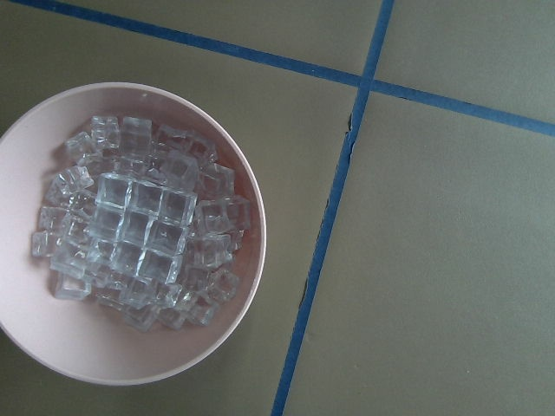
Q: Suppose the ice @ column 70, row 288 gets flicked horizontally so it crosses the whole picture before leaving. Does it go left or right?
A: right
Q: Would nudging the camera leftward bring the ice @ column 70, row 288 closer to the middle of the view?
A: yes
